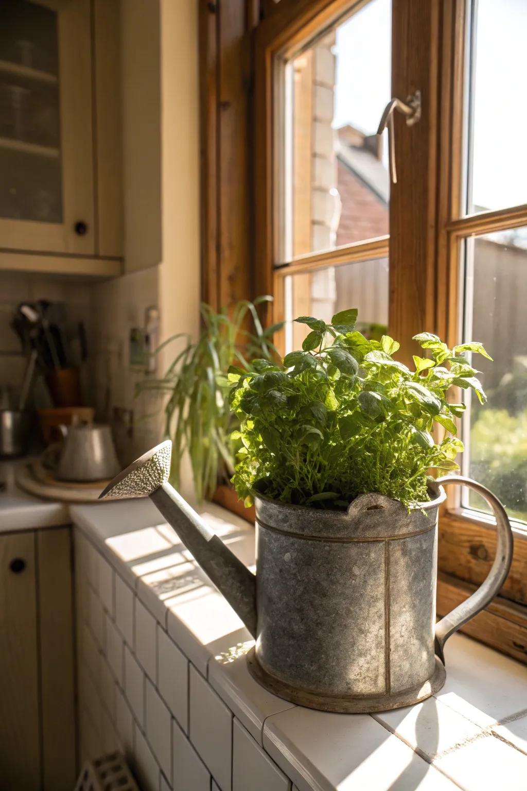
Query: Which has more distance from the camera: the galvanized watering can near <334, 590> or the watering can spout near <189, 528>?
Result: watering can spout
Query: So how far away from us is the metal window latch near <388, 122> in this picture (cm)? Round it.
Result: 104
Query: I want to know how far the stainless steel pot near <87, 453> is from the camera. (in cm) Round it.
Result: 152
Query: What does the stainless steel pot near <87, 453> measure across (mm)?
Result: 118
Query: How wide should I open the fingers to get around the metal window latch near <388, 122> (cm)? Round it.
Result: 4
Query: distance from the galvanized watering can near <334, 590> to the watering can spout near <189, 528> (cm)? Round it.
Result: 19
